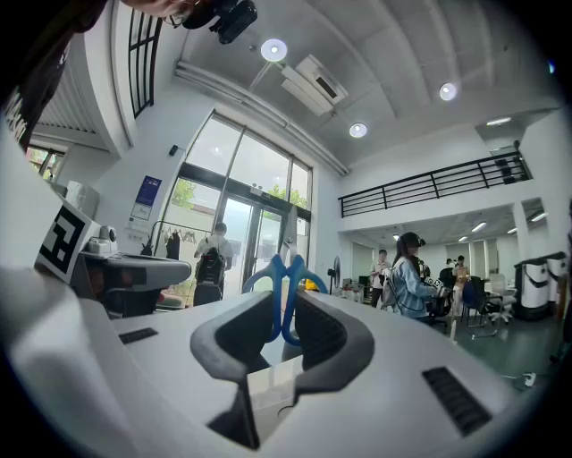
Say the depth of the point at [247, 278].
It's roughly 2.51m from the lens.
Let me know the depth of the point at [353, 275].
Close to 4.31m.
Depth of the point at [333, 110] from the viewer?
Roughly 3.14m.
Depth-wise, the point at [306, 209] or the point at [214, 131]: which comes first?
the point at [214, 131]
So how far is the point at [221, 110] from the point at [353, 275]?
Straight line: 6.24m.
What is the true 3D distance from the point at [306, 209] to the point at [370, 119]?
It comes to 3.55m.
